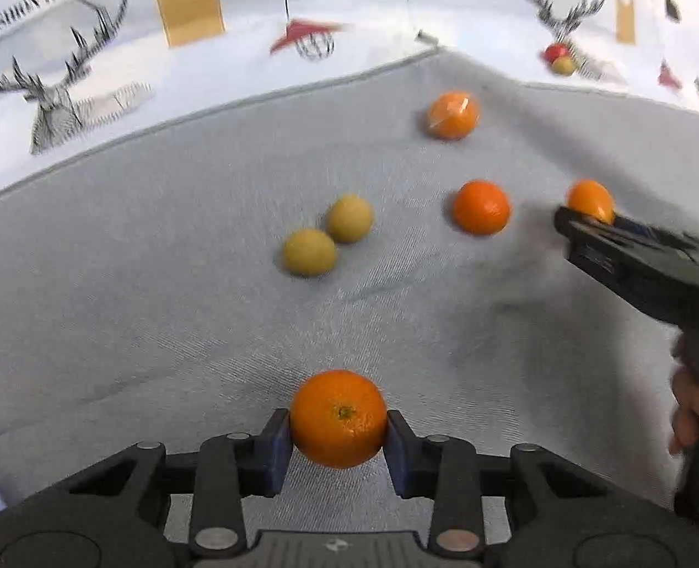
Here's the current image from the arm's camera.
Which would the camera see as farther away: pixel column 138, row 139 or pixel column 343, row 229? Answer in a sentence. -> That's pixel column 138, row 139.
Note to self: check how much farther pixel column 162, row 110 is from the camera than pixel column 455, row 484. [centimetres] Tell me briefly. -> About 21.2 centimetres.
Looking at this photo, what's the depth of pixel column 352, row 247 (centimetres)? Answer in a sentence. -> The depth is 23.2 centimetres.
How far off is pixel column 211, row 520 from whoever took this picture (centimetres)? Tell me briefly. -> 6.1 centimetres, roughly.
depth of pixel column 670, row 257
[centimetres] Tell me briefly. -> Roughly 15.1 centimetres.
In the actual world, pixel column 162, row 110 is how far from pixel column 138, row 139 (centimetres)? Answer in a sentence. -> That's roughly 3.8 centimetres.
